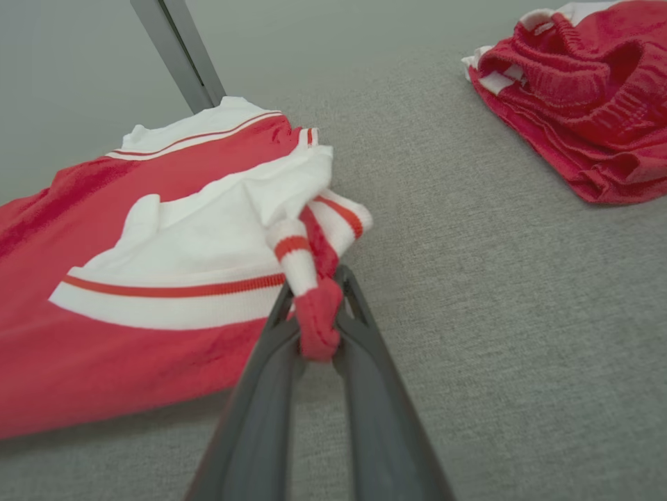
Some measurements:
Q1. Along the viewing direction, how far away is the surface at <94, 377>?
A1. 13.8cm

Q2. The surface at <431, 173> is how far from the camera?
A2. 20.8cm

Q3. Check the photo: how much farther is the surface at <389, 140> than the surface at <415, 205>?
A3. 4.1cm

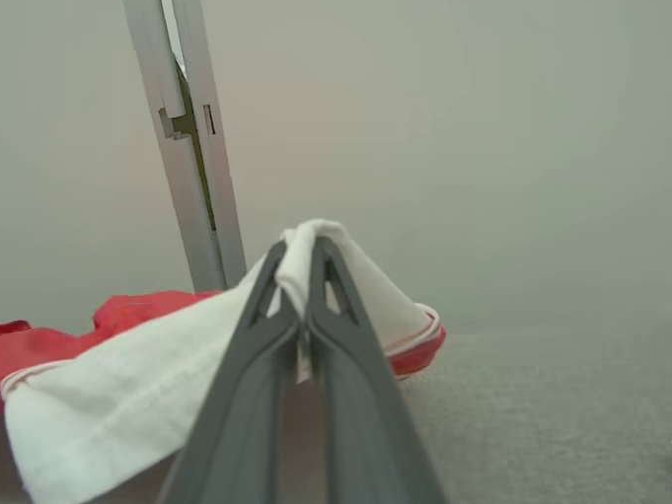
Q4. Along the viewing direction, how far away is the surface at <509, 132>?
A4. 53.5cm

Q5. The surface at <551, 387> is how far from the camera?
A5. 29.3cm

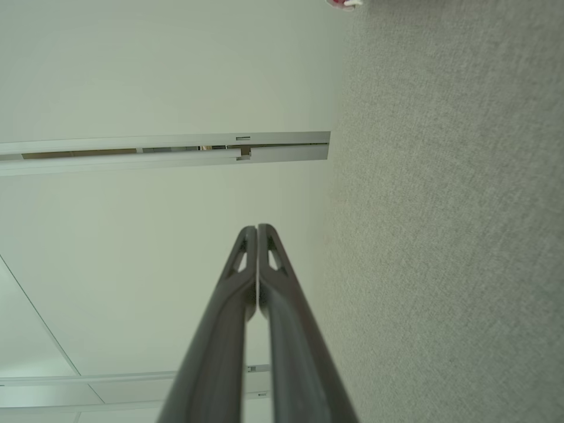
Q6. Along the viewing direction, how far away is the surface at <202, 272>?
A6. 91.8cm

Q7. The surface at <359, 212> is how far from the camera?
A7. 30.8cm

